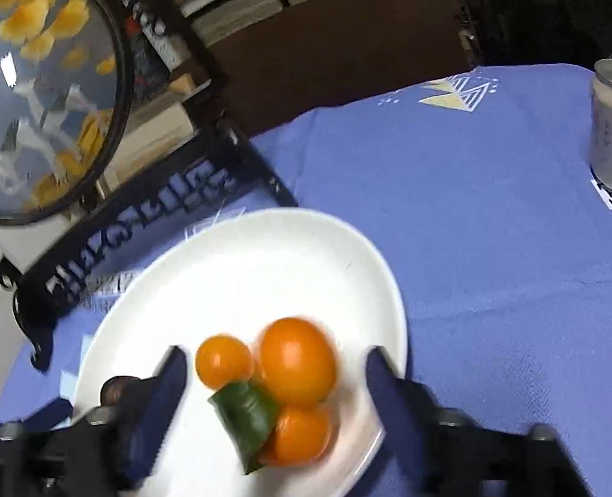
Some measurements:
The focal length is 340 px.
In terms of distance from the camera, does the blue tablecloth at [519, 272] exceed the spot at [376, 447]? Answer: yes
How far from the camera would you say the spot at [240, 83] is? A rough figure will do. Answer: 949 mm
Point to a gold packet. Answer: no gold packet in view
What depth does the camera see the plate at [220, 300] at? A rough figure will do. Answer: 258 mm
